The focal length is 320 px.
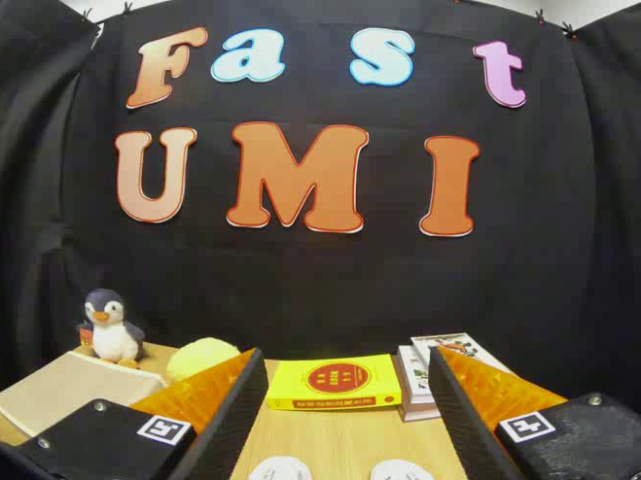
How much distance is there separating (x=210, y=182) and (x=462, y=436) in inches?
33.71

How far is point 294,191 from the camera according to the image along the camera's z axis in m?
0.799

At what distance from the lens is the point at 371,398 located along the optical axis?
519mm

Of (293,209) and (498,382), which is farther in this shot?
(293,209)

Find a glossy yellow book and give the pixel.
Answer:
(333, 383)

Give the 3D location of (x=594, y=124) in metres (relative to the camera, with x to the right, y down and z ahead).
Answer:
(0.908, -0.430, 0.697)

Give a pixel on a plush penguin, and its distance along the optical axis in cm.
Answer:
(111, 328), 61.3 cm

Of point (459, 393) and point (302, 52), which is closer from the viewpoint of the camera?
point (459, 393)

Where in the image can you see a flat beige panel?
(70,393)

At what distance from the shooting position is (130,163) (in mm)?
849

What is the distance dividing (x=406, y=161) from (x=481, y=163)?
0.221 m

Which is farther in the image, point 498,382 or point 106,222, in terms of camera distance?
point 106,222

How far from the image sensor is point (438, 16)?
71.6cm

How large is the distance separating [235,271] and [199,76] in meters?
0.681

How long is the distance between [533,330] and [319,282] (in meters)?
0.695

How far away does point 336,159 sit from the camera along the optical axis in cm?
78.5

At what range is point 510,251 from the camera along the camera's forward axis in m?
0.805

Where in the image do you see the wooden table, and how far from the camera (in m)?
(338, 454), 0.414 m

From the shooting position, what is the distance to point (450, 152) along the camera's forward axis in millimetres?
771

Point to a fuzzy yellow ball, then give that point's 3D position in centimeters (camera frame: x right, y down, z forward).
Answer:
[201,358], at (-23.3, 26.4, 55.2)

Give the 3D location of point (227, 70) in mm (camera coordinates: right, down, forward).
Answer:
(-289, -566, 788)

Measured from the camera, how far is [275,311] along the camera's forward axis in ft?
2.802
